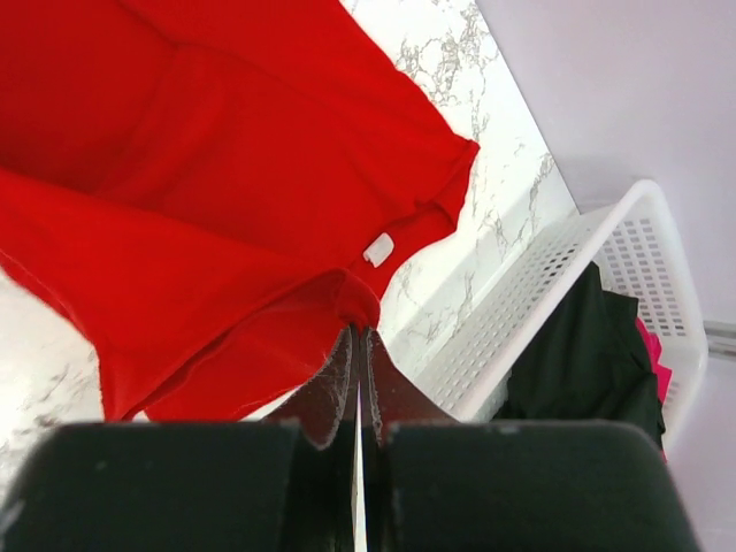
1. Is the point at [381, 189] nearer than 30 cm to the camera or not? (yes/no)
no
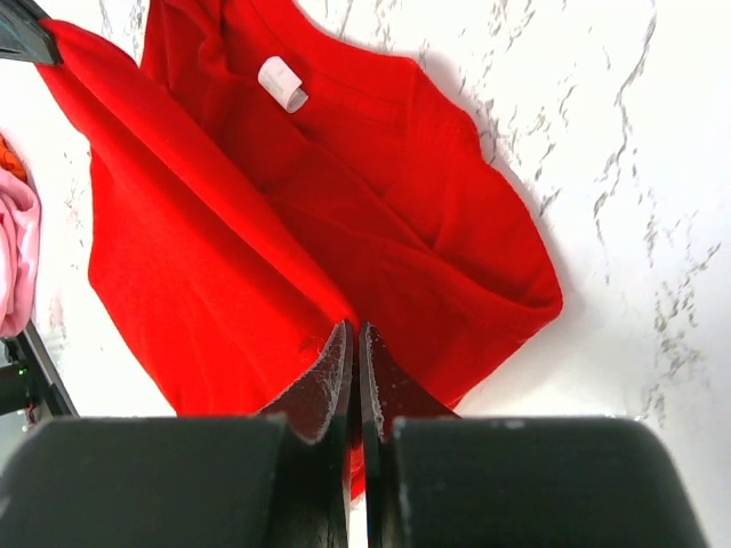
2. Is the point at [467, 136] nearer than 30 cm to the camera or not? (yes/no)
yes
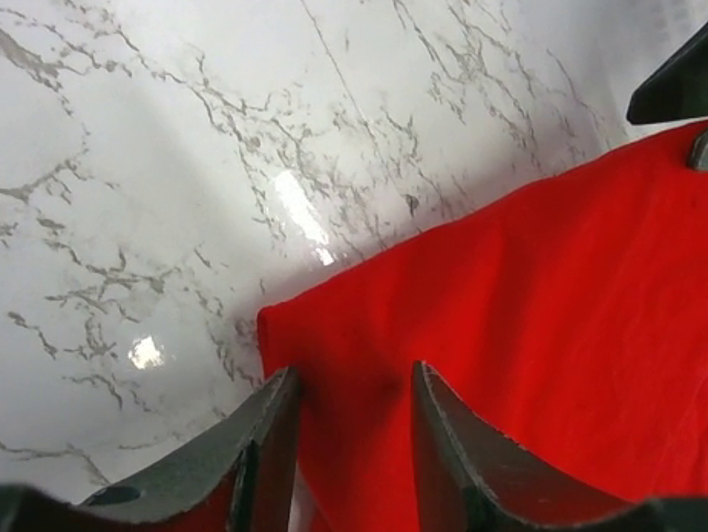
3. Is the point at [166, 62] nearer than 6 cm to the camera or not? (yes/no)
no
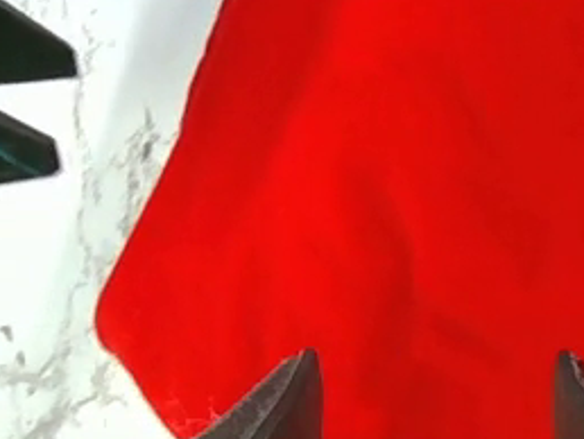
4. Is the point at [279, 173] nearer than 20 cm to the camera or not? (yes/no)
no
